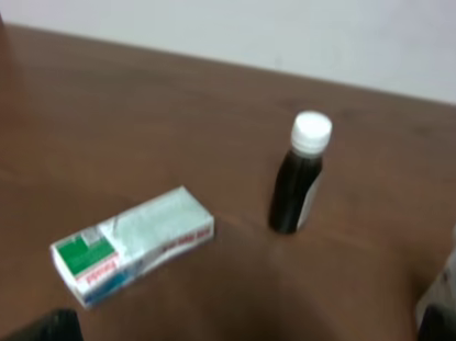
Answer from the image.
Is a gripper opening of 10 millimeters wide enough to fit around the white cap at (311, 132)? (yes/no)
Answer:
no
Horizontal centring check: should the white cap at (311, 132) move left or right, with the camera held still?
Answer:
left
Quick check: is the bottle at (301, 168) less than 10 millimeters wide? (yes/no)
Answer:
no
